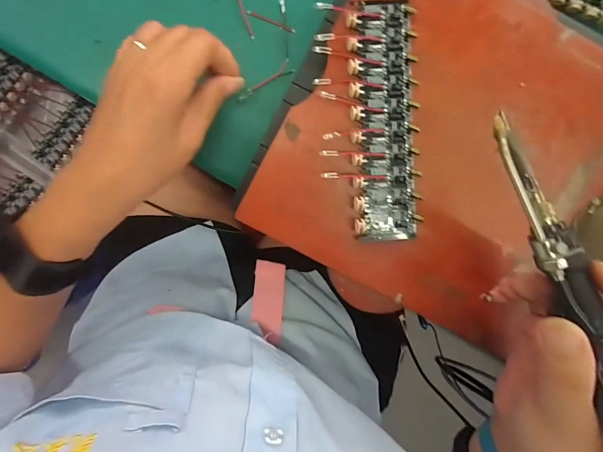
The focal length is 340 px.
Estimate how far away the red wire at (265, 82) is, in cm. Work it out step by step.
Endpoints: (237, 99), (289, 61)
Actual size ≈ 5.2 cm
Size in pixels = √((289 - 237)² + (99 - 61)²) = 64 px
Depth = focal length · actual size / size in pixels = 340 · 5.2 / 64 = 27.6 cm
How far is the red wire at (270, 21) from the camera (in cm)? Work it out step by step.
Endpoints: (247, 11), (294, 31)
Actual size ≈ 4.1 cm
Size in pixels = √((294 - 247)² + (31 - 11)²) = 51 px
Depth = focal length · actual size / size in pixels = 340 · 4.1 / 51 = 27.3 cm
